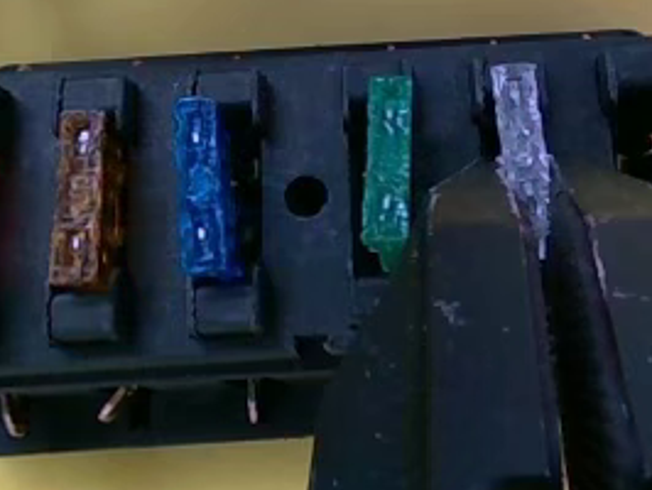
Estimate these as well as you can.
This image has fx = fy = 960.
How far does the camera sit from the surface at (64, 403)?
Along the camera's viewing axis, the surface at (64, 403) is 12.8 cm out.
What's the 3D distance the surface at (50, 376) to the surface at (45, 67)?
The estimated distance from the surface at (45, 67) to the surface at (50, 376) is 3.9 cm.
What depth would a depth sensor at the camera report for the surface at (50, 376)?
The camera is separated from the surface at (50, 376) by 11.6 cm.
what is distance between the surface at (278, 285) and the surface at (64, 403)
The distance separating the surface at (278, 285) and the surface at (64, 403) is roughly 3.3 cm.
